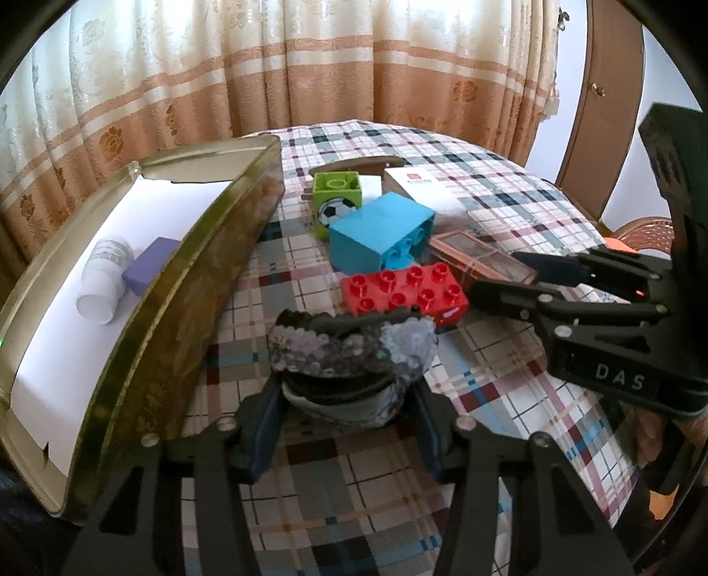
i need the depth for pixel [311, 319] I'd say 11.0 cm.
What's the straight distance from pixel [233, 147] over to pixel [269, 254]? Close to 12.8 cm.
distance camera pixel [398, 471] The camera is 9.4 cm from pixel [398, 471].
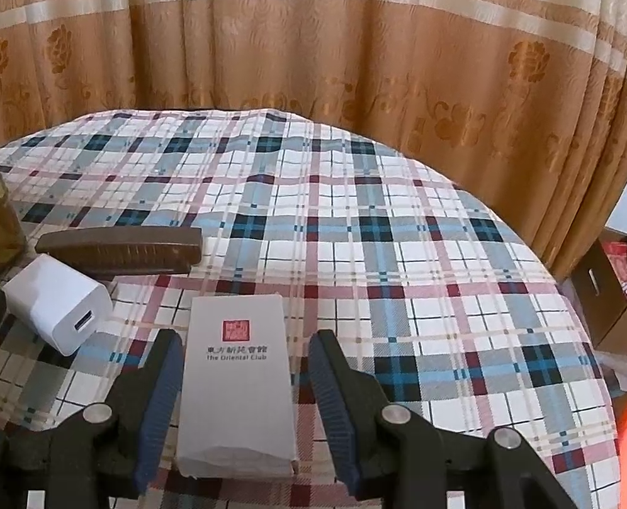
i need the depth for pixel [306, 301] I'd say 20.4 cm.
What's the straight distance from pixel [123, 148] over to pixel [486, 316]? Close to 31.9 cm.
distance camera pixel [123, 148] The camera is 31.1 cm from pixel [123, 148].
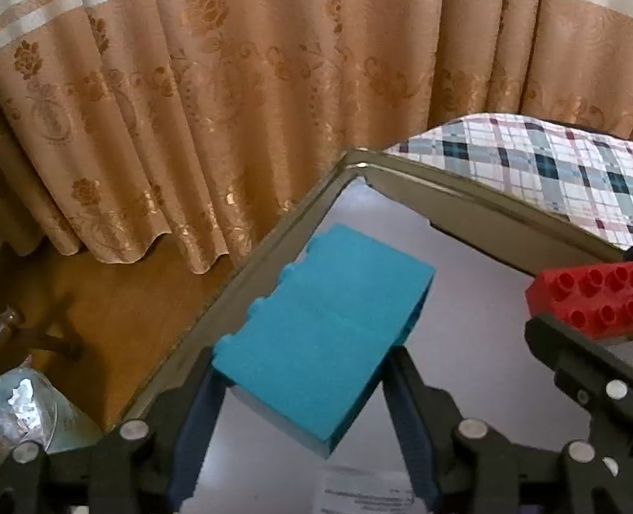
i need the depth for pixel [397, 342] I'd say 10.8 cm.
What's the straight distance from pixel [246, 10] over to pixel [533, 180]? Close to 47.1 cm.
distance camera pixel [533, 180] The camera is 26.3 cm from pixel [533, 180].
